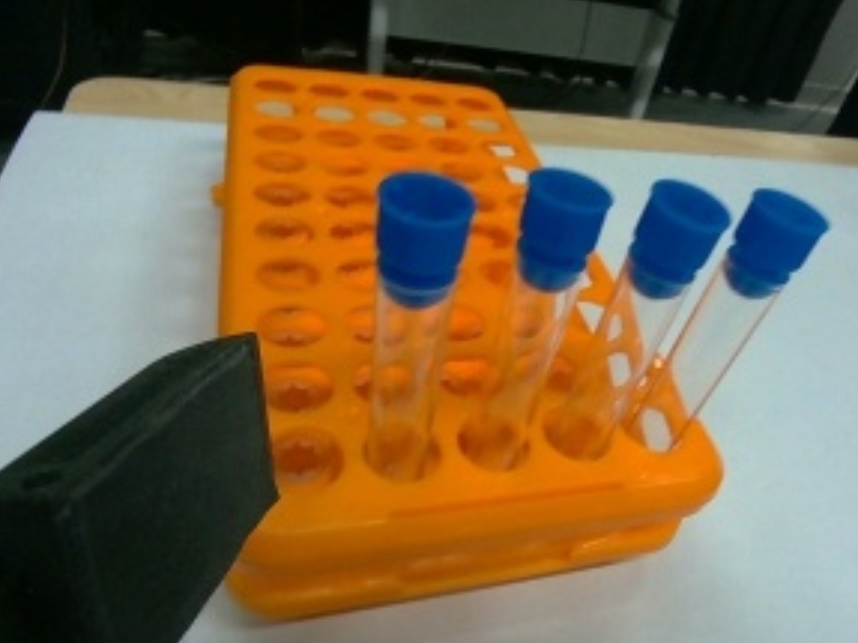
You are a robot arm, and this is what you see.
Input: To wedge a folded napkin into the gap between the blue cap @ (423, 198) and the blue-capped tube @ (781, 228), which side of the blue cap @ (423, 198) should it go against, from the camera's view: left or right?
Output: right
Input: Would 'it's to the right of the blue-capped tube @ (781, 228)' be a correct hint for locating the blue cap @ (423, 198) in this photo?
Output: no
